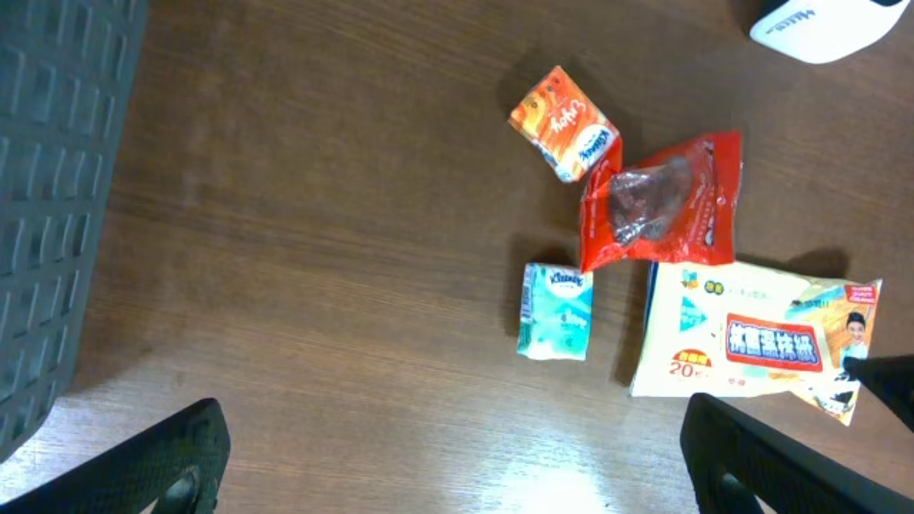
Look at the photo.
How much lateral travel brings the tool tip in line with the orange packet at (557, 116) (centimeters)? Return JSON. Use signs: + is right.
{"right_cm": 7.6}
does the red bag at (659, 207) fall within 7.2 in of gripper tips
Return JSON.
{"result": false}
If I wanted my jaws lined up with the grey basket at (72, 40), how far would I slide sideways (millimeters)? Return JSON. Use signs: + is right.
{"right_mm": -198}
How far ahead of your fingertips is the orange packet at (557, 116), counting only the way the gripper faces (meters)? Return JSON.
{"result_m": 0.294}
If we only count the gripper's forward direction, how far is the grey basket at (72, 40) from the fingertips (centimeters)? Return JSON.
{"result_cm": 19.0}
